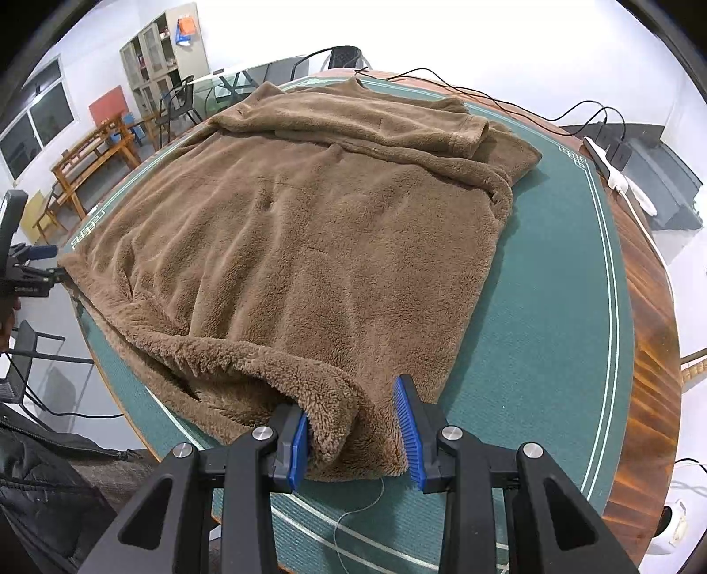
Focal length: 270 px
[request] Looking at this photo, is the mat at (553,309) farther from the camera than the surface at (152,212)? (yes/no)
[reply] no
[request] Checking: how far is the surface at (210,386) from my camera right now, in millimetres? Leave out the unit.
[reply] 119
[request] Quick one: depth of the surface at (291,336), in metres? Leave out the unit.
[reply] 0.160
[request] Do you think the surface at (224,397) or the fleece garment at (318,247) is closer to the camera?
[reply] surface at (224,397)
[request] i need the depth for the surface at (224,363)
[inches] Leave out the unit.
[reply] 4.2
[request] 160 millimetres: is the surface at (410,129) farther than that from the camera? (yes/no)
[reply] yes
